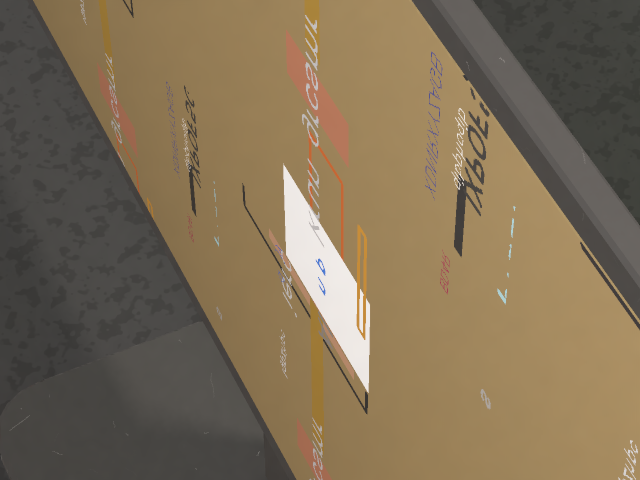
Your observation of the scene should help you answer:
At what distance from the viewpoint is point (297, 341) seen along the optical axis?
0.659 m

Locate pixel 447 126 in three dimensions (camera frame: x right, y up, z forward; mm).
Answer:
(28, 25, 465)

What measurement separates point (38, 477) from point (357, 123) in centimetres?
34.4

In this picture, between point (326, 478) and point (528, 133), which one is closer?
point (528, 133)

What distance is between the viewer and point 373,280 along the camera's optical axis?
55.9 centimetres

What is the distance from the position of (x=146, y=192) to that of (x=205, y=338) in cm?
9.2

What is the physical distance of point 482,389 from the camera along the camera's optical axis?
506mm

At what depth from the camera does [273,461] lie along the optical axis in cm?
80.0

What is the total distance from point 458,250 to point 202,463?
35.9 centimetres

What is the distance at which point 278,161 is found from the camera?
0.607 m

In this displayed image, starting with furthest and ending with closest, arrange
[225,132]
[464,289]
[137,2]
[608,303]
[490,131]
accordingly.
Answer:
[137,2] > [225,132] > [464,289] > [490,131] > [608,303]

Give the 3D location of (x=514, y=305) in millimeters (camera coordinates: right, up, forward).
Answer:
(43, -15, 465)

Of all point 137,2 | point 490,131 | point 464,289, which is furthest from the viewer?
point 137,2

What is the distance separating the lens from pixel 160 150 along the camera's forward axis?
29.49 inches

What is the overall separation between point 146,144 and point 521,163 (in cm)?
35.2

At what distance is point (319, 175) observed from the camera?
572mm

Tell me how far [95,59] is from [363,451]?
23.8 cm

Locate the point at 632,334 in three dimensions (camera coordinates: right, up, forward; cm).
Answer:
(6.1, -1.8, 40.9)

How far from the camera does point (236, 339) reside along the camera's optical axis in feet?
2.428

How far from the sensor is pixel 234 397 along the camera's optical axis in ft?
2.777

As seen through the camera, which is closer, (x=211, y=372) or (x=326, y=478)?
(x=326, y=478)

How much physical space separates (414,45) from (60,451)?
0.405 meters
